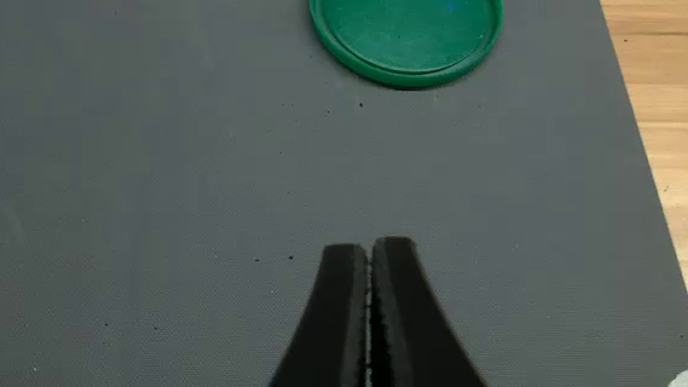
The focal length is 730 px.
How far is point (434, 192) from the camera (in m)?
0.278
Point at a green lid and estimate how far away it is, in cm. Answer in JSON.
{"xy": [404, 6], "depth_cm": 32.7}
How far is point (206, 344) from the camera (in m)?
0.244
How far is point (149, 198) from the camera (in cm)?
27.3
